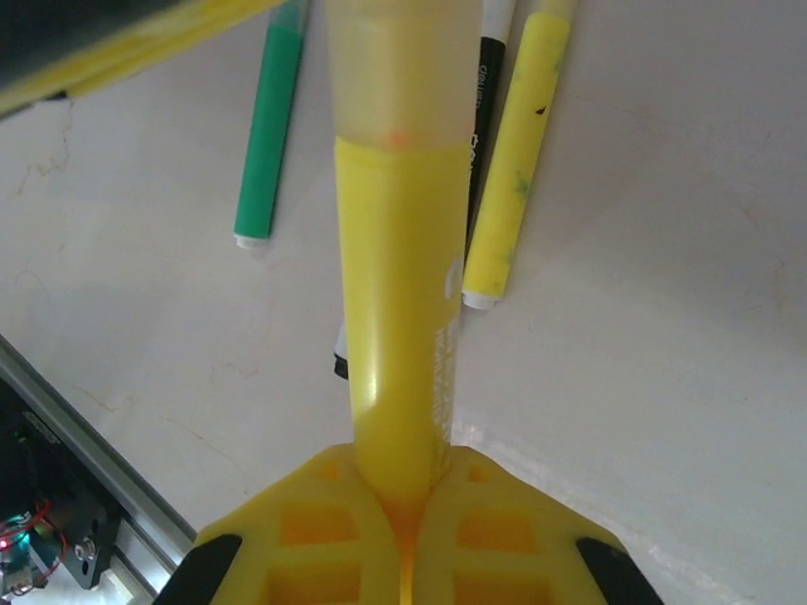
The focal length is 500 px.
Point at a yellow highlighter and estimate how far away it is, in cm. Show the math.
Location: (547, 28)
Edges: (494, 147), (537, 157)
Span in pixels = sqrt((537 - 494)^2 + (157 - 147)^2) = 44 px
Actual span: about 1.5 cm
Depth = focal length * actual span / span in pixels = 500 * 1.5 / 44 = 17.0 cm
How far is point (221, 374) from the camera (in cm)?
26.1
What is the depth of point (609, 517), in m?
0.17
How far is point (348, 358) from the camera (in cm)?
7.2
